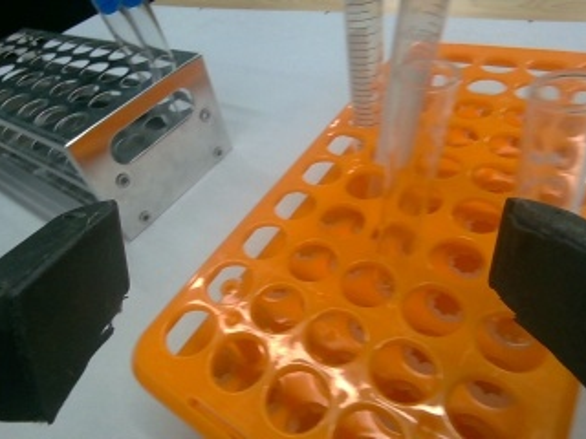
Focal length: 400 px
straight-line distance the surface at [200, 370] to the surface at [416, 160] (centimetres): 12.2
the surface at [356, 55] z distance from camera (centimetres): 17.9
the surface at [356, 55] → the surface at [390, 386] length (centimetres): 13.7
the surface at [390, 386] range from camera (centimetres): 11.6
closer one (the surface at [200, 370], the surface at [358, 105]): surface at [200, 370]
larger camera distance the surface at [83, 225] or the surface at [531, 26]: surface at [531, 26]
